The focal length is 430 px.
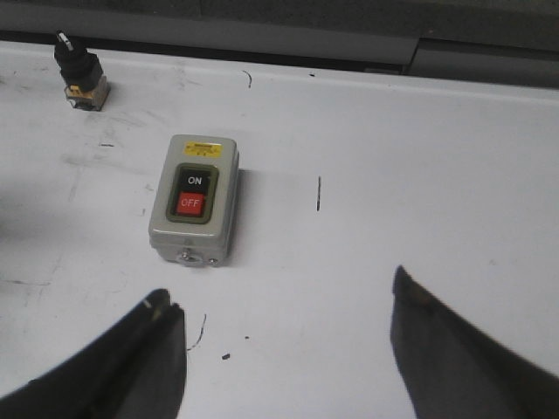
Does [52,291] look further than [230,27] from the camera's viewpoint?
No

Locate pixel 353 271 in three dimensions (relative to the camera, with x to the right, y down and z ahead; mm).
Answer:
(63, 60, 354)

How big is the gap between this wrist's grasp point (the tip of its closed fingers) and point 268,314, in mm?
223

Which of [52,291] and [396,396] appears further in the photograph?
[52,291]

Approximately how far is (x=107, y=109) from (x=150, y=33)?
0.102 m

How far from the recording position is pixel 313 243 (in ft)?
1.202

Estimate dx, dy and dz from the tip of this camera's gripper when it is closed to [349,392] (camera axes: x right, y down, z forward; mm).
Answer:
(48, 104, 189)

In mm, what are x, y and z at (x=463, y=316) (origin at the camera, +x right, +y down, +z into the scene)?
(145, 91, 338)

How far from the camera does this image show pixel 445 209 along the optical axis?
0.390m

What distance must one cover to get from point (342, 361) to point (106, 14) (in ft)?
1.339

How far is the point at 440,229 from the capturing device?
0.379 meters

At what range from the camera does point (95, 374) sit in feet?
0.242

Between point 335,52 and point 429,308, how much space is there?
1.382 feet

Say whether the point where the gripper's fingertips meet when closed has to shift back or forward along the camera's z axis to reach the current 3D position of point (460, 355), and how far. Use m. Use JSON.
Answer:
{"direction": "back", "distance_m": 0.039}

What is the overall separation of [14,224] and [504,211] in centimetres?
42.6

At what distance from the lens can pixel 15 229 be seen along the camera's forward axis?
1.190 ft

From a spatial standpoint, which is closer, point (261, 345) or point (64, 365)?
point (64, 365)

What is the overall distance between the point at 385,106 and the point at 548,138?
166 mm

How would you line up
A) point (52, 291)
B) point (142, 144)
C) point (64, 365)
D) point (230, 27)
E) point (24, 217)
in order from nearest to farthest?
point (64, 365) → point (52, 291) → point (24, 217) → point (142, 144) → point (230, 27)

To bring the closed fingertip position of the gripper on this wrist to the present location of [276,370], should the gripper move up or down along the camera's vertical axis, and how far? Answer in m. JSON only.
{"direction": "down", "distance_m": 0.091}

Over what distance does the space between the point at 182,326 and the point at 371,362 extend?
237 mm

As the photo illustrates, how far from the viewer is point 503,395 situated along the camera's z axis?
0.211ft

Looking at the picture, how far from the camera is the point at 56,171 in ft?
1.294

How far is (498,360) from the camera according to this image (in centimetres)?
7.5

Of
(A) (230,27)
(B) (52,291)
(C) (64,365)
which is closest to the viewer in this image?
(C) (64,365)

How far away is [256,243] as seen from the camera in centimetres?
36.3

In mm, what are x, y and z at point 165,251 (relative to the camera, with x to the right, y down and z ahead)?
(-86, 41, 333)
